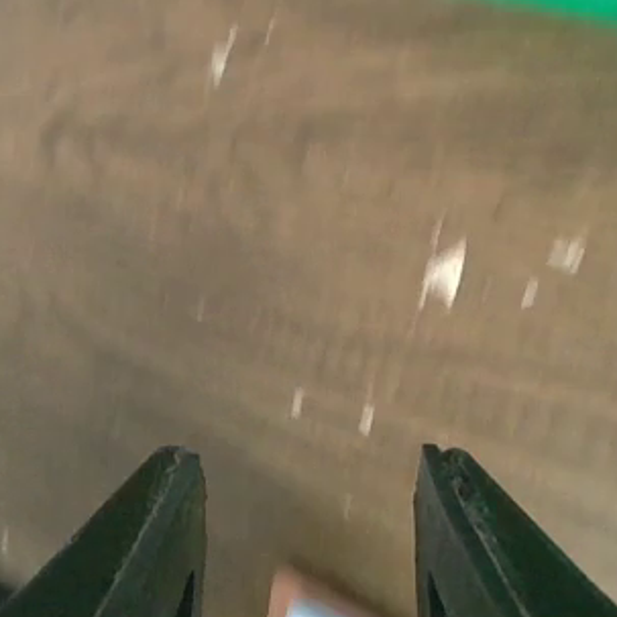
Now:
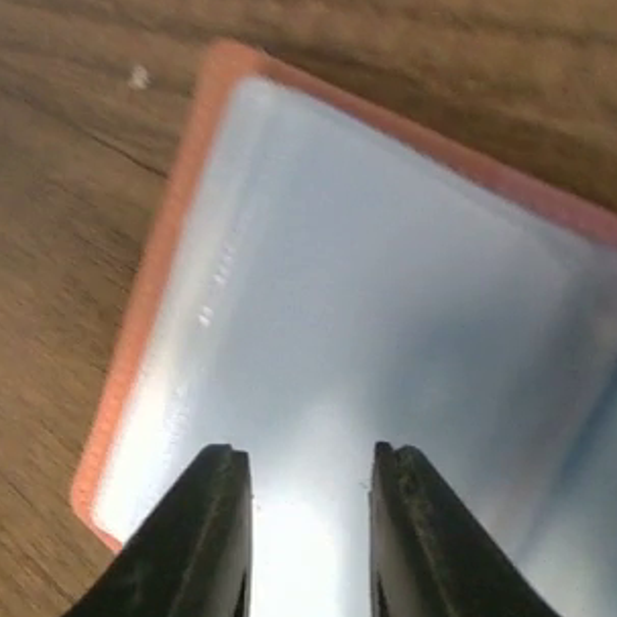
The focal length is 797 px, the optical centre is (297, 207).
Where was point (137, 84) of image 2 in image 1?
[295, 408]
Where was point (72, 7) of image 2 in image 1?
[253, 357]
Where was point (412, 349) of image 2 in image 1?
hidden
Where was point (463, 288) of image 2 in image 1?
hidden
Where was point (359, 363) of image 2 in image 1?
hidden
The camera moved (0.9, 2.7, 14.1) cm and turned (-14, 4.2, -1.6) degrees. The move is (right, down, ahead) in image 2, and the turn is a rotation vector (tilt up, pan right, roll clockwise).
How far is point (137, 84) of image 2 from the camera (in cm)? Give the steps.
Match in image 1: (295, 408)
Lens distortion: small
Without the rotation = (295, 408) rotated by (14, -4.2, 1.6) degrees = (234, 208)
Parallax in y = 208 - 84 = 124 px
Pixels from centre = 208 - 207 = 1 px
Depth = (focal length * move down - pixels from centre * move ahead) / parallax = (797 * 2.7 - 1 * 14.1) / 124 = (2151.9 - 14.1) / 124 = 2137.8 / 124 = 17.2 cm
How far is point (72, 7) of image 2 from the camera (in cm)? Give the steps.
Match in image 1: (253, 357)
Lens distortion: small
Without the rotation = (253, 357) rotated by (14, -4.2, 1.6) degrees = (193, 159)
Parallax in y = 159 - 7 = 152 px
Pixels from centre = 159 - 207 = -48 px
Depth = (focal length * move down - pixels from centre * move ahead) / parallax = (797 * 2.7 - (-48) * 14.1) / 152 = (2151.9 - (-676.8)) / 152 = 2828.7 / 152 = 18.6 cm
